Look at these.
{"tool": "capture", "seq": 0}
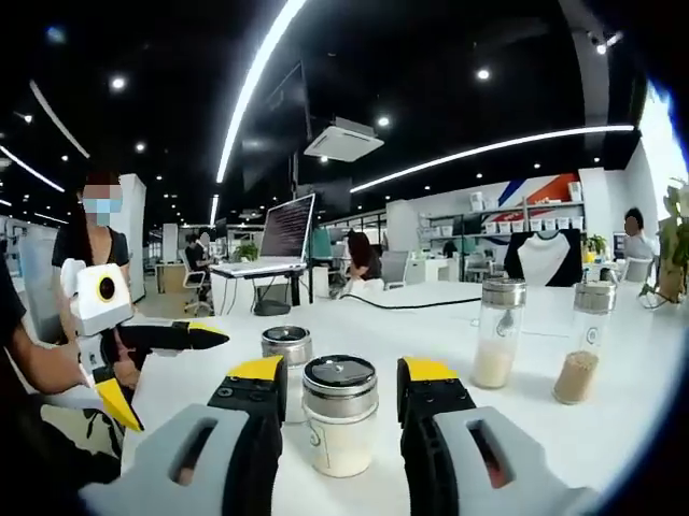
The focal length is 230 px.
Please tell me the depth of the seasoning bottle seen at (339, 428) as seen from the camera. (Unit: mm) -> Roughly 99 mm.
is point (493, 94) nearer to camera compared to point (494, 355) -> No.
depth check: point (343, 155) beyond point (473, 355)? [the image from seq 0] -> Yes.
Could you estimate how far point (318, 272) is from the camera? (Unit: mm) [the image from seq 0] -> Roughly 2270 mm.
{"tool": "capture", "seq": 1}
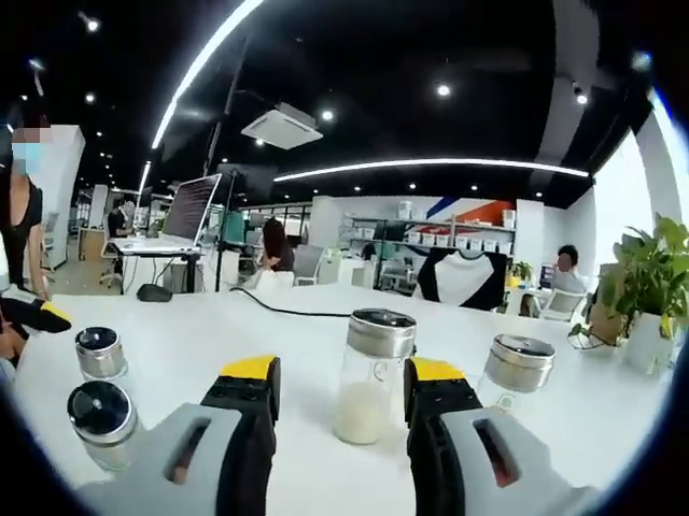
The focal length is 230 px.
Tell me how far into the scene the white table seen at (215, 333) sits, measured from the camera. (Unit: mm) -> Roughly 334 mm.
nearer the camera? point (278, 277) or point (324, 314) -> Point (324, 314).
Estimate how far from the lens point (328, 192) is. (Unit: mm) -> Roughly 5761 mm.
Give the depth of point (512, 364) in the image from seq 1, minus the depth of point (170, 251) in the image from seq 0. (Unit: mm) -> -4881 mm.
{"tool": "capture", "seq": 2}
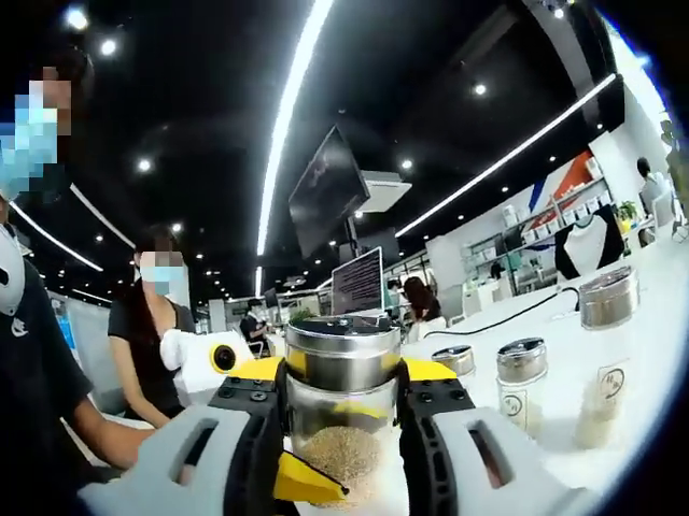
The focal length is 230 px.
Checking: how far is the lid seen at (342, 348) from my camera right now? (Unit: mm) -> Roughly 82 mm.
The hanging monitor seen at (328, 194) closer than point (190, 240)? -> Yes.
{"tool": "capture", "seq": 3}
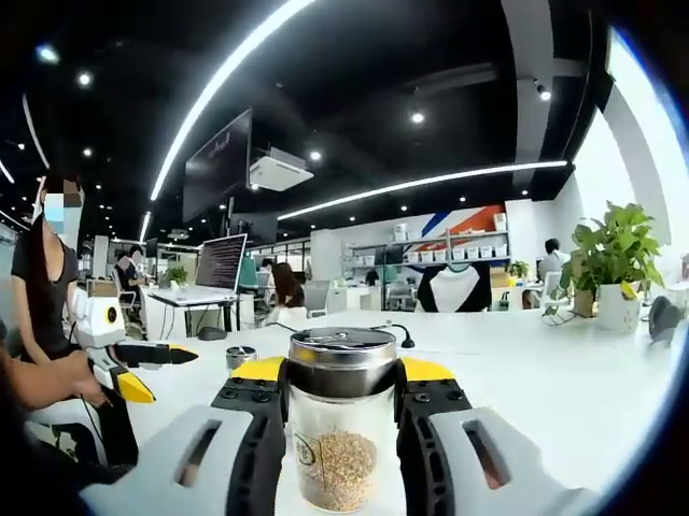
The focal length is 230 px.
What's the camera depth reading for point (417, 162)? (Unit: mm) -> Roughly 3625 mm.
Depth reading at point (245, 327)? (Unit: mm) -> Roughly 2029 mm.
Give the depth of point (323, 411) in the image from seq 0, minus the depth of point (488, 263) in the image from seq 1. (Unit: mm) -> -768 mm.
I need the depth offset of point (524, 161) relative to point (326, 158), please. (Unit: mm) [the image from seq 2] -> Roughly 2456 mm.
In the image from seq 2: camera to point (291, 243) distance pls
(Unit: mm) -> Roughly 5257 mm.
